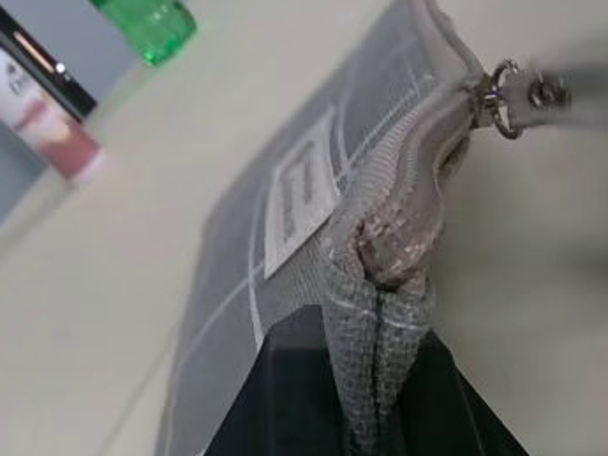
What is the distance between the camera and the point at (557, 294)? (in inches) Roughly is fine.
6 in
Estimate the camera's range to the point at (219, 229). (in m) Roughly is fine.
0.27 m
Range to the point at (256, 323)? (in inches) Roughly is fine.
6 in
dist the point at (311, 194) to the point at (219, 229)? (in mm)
104 mm
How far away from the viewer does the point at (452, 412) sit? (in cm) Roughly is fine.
6 cm
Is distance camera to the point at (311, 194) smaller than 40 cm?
yes
